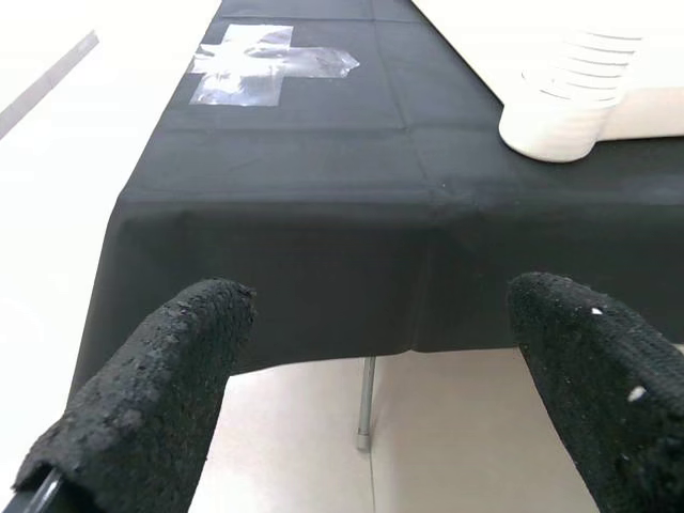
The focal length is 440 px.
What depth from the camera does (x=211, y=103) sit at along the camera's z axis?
0.337 meters

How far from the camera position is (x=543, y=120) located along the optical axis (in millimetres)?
249

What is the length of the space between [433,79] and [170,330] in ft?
1.193

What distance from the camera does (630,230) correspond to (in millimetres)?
250

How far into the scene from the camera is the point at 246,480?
77.1 cm

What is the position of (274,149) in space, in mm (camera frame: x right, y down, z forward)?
(-49, -71, 287)

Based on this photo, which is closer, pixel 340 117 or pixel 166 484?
pixel 166 484

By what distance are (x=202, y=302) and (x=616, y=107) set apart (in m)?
0.278

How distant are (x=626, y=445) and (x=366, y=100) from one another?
32.1cm

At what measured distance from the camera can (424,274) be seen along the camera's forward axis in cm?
26.8

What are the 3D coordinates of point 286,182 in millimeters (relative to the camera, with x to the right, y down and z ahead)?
(-36, -44, 260)

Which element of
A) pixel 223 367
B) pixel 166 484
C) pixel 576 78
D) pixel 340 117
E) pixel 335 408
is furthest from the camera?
pixel 335 408

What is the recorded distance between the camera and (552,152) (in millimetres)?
263

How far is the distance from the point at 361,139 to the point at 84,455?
10.67 inches

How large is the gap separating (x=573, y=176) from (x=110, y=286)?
0.935 feet

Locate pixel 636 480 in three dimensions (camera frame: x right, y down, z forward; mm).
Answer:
(41, 32, 62)

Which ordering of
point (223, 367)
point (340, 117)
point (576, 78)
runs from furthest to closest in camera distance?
point (340, 117), point (576, 78), point (223, 367)

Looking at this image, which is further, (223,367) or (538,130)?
(538,130)

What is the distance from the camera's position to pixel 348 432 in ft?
2.794

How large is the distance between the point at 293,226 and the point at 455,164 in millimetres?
111

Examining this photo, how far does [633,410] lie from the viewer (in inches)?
2.44

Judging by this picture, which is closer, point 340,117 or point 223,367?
point 223,367

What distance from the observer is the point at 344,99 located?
1.139ft
